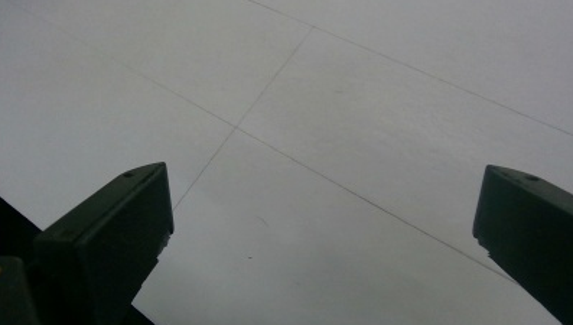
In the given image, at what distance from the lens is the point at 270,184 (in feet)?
0.59

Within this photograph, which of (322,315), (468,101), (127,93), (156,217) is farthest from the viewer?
(127,93)

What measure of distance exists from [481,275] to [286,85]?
152mm

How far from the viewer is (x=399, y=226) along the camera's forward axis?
0.17 m

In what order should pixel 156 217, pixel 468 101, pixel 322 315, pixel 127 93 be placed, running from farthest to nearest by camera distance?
pixel 127 93 > pixel 468 101 > pixel 322 315 > pixel 156 217

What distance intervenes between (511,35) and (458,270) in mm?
161

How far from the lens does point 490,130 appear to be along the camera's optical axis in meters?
0.18

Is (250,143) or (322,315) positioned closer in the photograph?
(322,315)

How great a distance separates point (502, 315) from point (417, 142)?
0.10 metres

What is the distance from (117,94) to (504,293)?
253mm

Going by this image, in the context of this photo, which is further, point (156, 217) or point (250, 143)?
point (250, 143)

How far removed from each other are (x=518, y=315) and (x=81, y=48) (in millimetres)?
315

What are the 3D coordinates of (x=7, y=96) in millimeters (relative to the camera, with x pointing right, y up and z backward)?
(-192, 46, -218)

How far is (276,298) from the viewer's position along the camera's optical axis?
0.520 feet

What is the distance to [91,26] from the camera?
23.7 cm

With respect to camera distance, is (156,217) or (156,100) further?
(156,100)

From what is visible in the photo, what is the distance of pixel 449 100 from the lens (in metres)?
0.19

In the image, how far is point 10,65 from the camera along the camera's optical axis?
22.8cm

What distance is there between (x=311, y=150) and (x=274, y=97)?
0.04 metres

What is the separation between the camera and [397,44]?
0.685ft

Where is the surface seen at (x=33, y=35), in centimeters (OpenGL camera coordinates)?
(-19.1, 9.6, -23.8)

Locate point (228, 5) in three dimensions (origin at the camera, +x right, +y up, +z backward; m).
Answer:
(-0.043, 0.118, -0.234)

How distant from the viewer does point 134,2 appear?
9.58 inches
